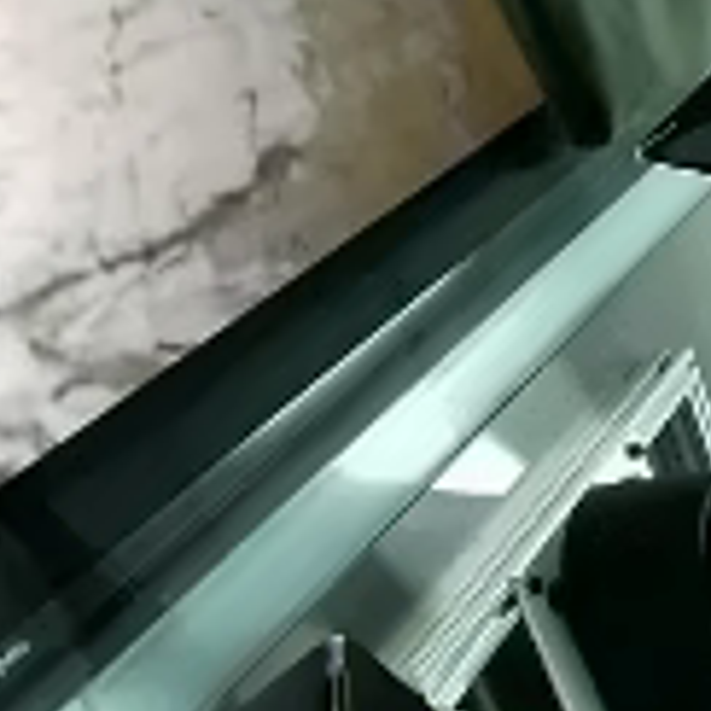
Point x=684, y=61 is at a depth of 89.1 centimetres.
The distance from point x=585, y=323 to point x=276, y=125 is 24.9 centimetres.
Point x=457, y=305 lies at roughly 68.7 centimetres from the camera.
